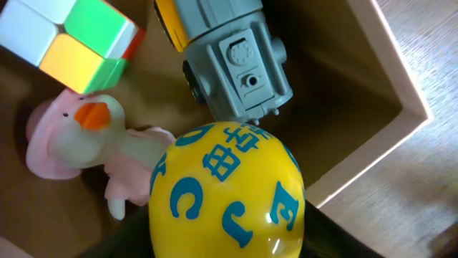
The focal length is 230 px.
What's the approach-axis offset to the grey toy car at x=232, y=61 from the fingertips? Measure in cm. 4.6 centimeters
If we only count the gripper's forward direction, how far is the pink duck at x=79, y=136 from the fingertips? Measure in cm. 5.0 centimeters
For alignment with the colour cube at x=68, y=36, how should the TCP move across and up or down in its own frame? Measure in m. 0.084 meters to the left; 0.063 meters up
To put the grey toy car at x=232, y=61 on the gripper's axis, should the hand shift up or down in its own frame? up
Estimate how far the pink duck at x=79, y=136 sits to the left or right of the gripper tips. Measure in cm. 8.9 centimeters to the left
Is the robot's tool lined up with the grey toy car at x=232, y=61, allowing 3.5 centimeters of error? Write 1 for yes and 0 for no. 0
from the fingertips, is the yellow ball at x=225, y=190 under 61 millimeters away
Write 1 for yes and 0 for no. 1
